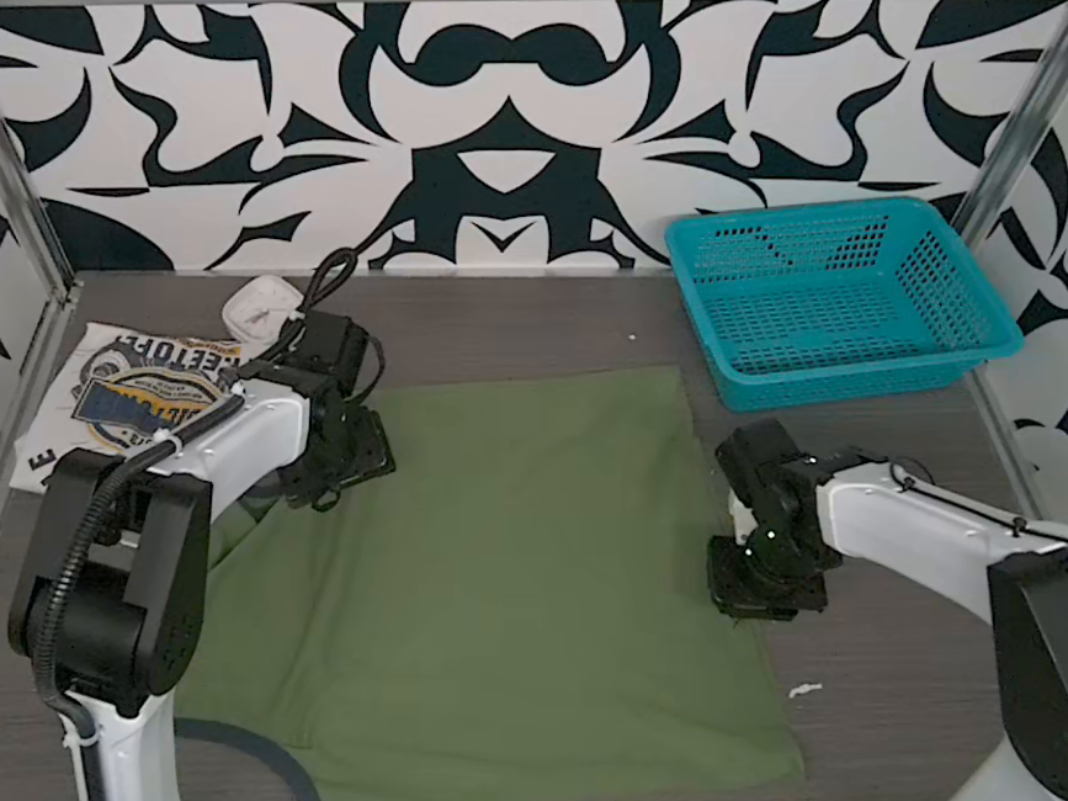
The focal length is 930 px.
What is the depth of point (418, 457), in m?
1.034
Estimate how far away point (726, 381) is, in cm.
100.0
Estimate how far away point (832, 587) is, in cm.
84.3
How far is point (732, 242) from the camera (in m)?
1.171
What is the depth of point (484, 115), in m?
1.102
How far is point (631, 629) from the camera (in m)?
0.924
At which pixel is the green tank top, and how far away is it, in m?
(537, 600), 0.945 m
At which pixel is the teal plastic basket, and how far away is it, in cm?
(865, 297), 121.7 cm
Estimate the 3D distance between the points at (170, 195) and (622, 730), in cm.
82.3
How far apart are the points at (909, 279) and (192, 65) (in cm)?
91.3
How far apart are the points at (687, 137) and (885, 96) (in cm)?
22.7
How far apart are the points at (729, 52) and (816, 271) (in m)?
0.331
